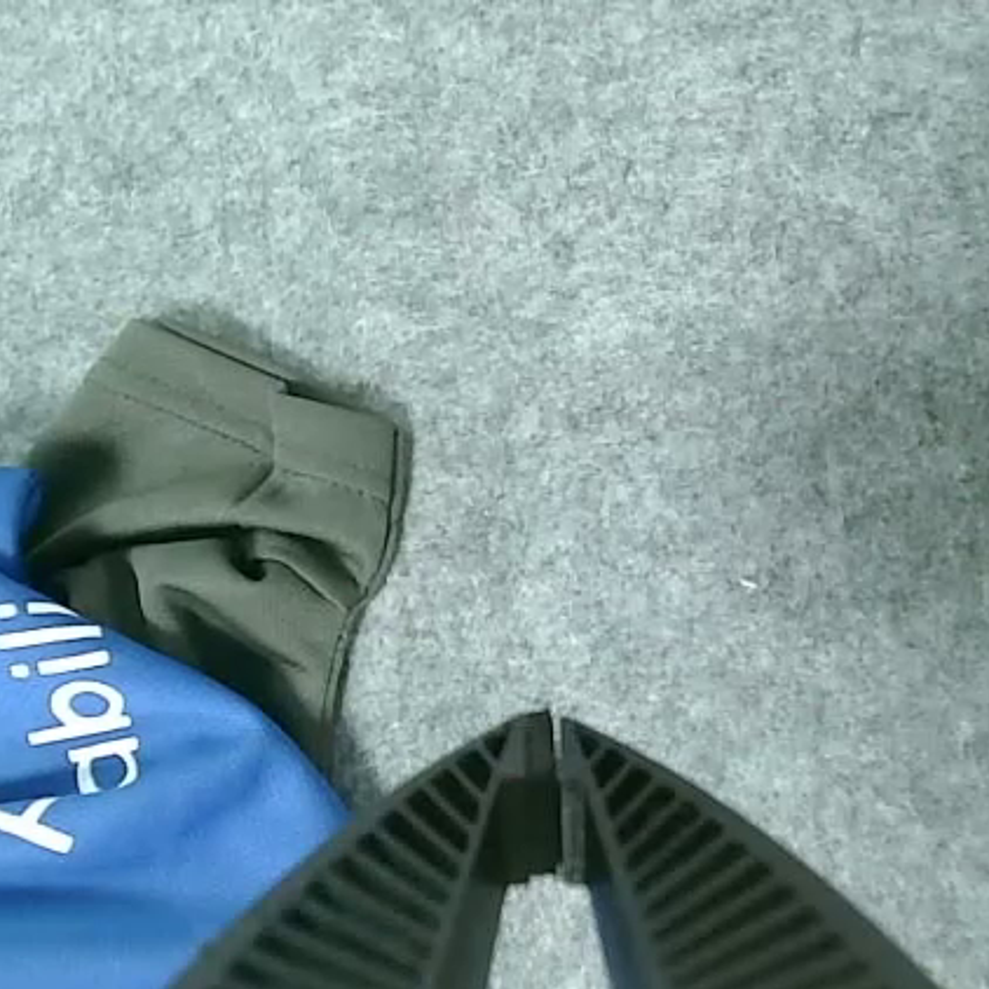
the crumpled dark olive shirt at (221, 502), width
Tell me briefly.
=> roughly 8.3cm
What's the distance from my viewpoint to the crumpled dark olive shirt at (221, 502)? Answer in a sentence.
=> The depth is 22.5cm.
